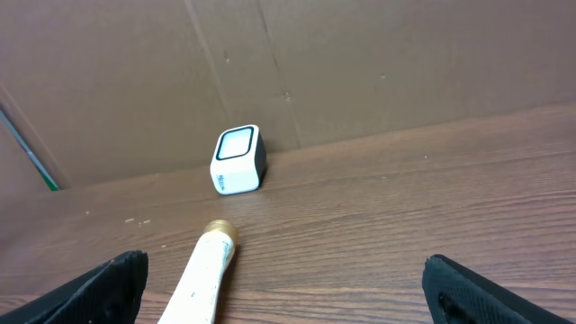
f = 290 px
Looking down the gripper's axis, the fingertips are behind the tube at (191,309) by 13 cm.
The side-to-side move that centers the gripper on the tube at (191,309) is 9 cm left.
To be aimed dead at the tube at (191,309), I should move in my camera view down.
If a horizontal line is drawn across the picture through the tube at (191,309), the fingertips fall above it.
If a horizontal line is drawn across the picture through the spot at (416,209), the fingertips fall below it.
